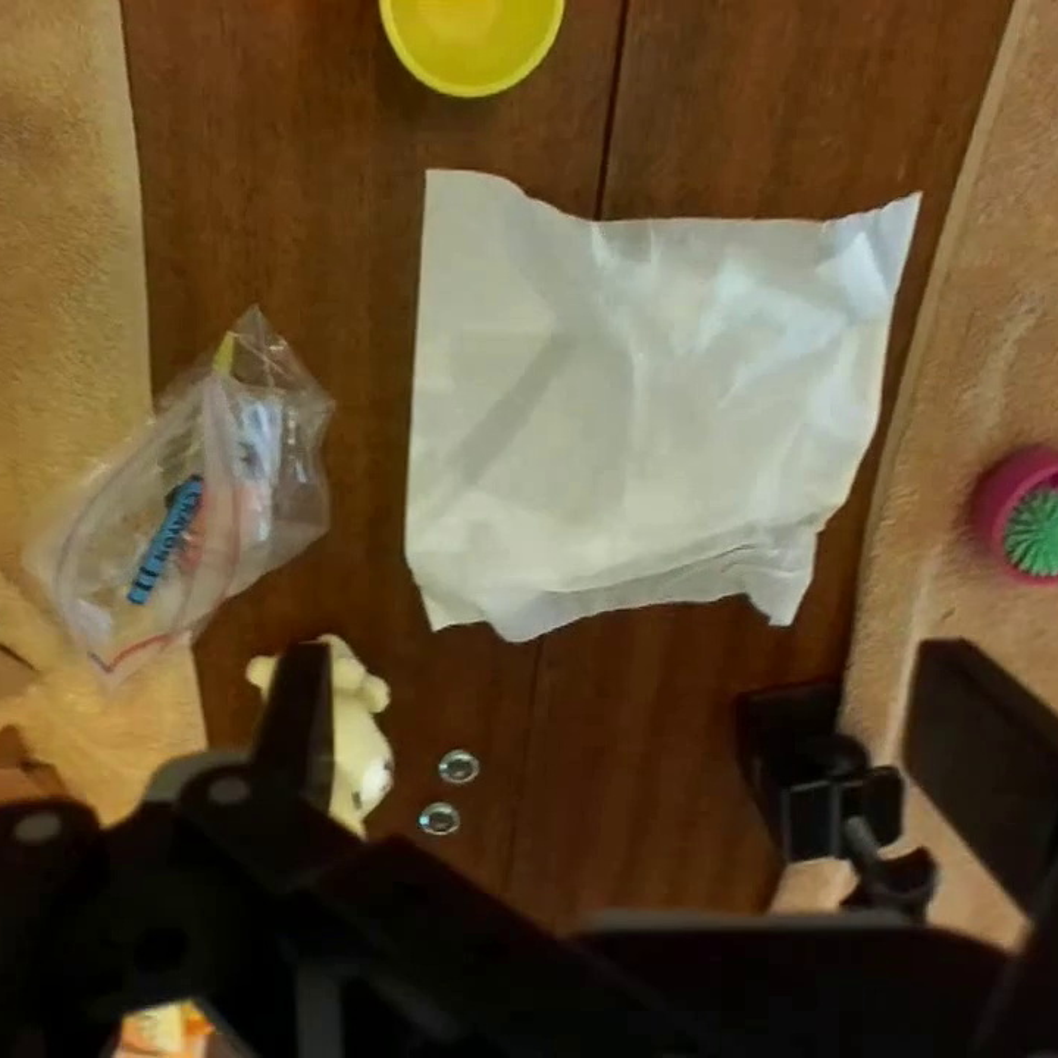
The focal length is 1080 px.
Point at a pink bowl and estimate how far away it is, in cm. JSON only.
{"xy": [1051, 516], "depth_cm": 46.0}
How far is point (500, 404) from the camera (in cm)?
44.7
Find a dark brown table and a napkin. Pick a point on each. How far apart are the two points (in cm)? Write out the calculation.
Dark brown table: pixel (635, 794), depth ≈ 56.6 cm
Napkin: pixel (650, 413), depth ≈ 44.1 cm
Gap in the image plane ≈ 18.7 cm
Depth gap = 56.6 - 44.1 = 12.5 cm
Total distance = √(gap in the image plane² + depth gap²) = √(18.7² + 12.5²) = 22.5 cm
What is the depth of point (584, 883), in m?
0.596
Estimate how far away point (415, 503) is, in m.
0.474
